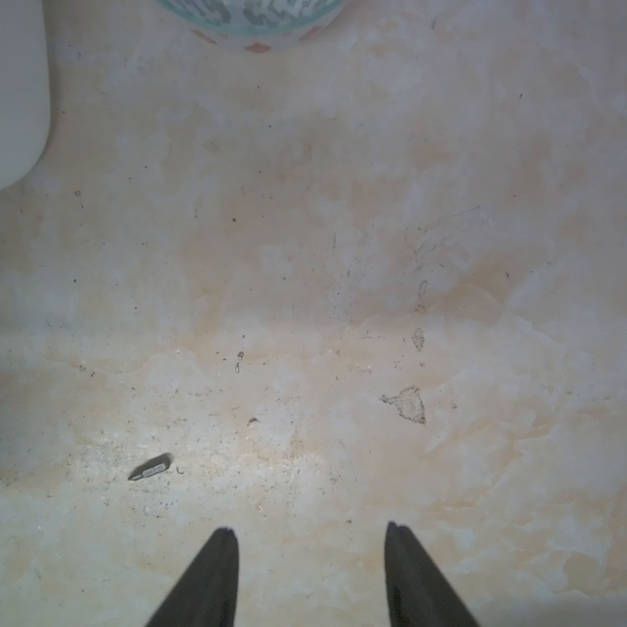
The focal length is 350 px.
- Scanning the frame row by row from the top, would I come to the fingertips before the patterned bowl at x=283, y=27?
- no
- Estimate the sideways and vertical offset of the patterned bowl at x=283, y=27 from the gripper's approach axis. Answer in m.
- 0.017 m to the left / 0.122 m up
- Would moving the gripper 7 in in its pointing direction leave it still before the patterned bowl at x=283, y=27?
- no
